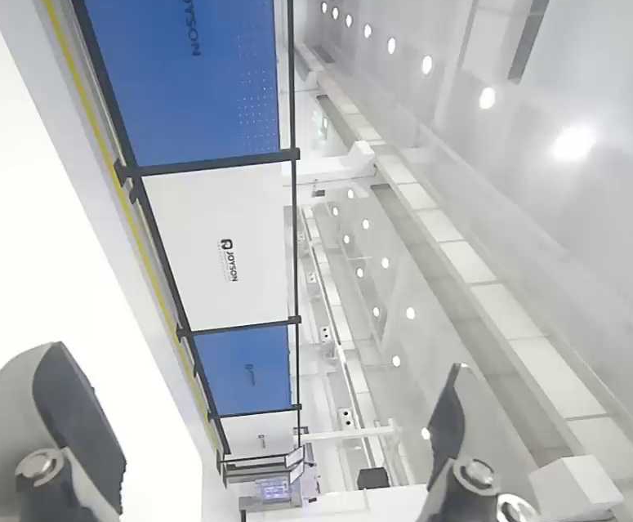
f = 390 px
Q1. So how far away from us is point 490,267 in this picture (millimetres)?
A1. About 5681 millimetres

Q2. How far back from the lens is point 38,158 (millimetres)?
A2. About 370 millimetres

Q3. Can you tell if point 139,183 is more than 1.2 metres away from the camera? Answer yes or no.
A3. Yes

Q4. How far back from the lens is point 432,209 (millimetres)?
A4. About 6469 millimetres

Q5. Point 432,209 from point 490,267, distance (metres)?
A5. About 1.341 metres

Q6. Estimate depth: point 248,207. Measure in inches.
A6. About 96.6 inches

